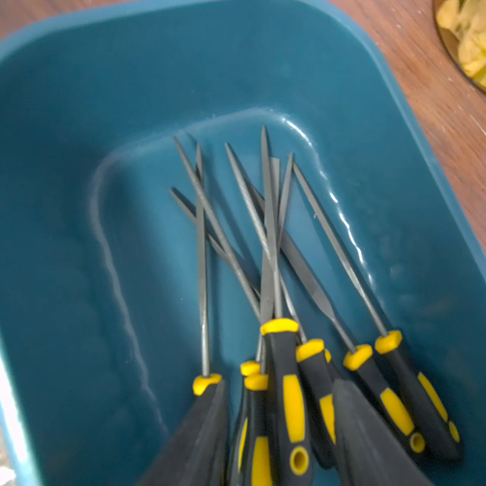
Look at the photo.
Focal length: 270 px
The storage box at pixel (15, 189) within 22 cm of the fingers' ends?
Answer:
Yes
